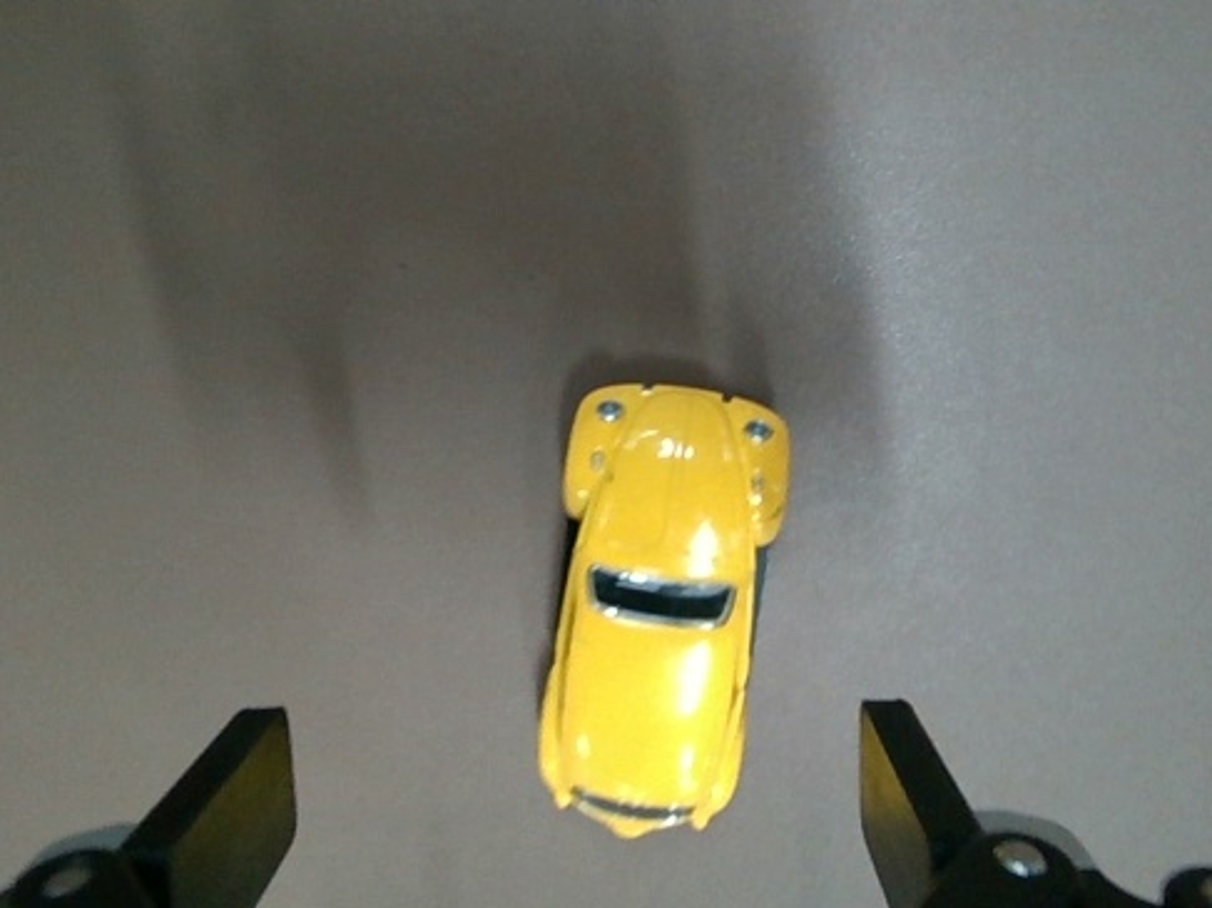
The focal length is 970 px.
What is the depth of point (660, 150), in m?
0.205
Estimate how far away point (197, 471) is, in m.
0.228
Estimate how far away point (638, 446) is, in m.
0.186
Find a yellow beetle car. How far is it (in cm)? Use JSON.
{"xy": [678, 473], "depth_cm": 18.4}
